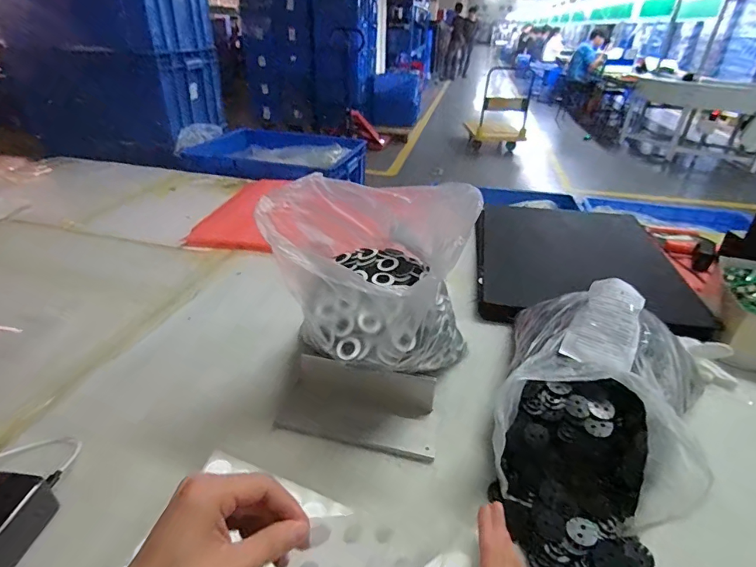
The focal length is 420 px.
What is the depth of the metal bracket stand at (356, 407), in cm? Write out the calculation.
Opposite edges: (287, 386), (437, 422)
Real size ≈ 19.6 cm
Size in the image = √((437 − 287)² + (422 − 386)²) = 154 px
Depth = focal length × real size ÷ size in the image = 420 × 19.6 ÷ 154 = 53.5 cm
